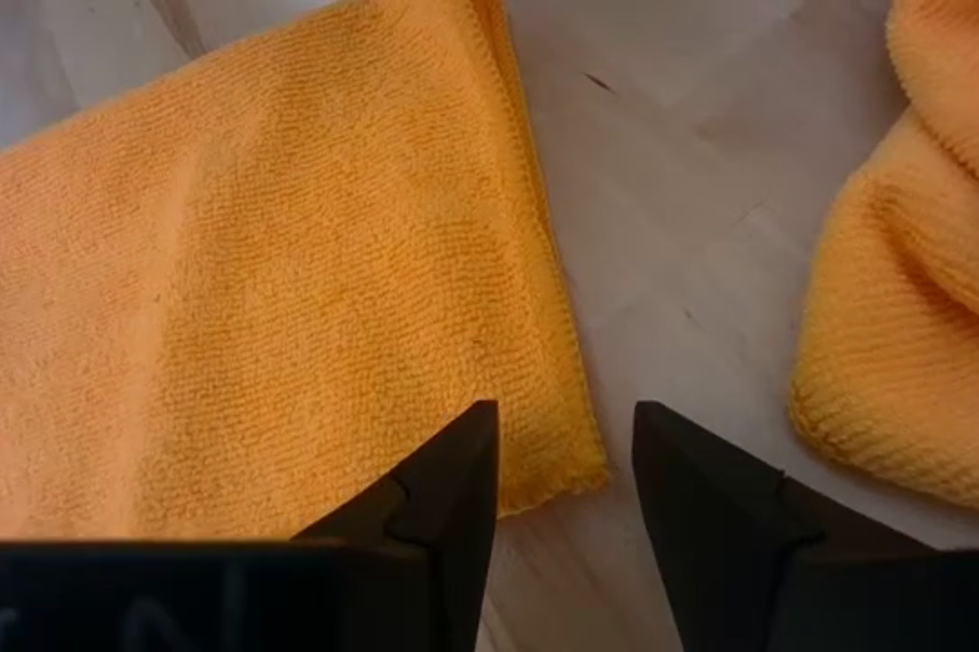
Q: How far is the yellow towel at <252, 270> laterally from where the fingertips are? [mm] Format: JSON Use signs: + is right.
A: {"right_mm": -79}
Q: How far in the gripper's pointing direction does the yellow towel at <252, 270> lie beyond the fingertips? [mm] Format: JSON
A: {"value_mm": 48}
